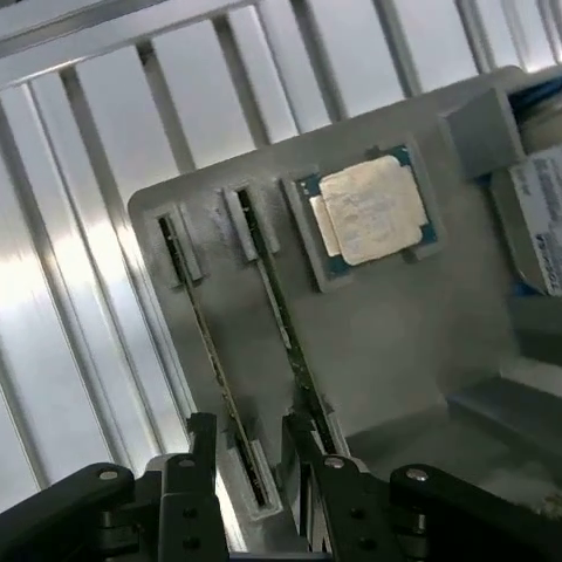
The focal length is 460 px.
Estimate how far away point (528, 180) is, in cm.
19.1
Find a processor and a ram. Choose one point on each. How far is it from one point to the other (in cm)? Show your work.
Processor: pixel (369, 212), depth ≈ 20.9 cm
Ram: pixel (207, 351), depth ≈ 22.2 cm
Difference across the image ≈ 9.8 cm
Depth difference = 22.2 − 20.9 = 1.3 cm
Distance = √(difference across the image² + depth difference²) = √(9.8² + 1.3²) = 9.9 cm
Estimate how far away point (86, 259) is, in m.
0.229
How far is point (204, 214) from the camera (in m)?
0.222
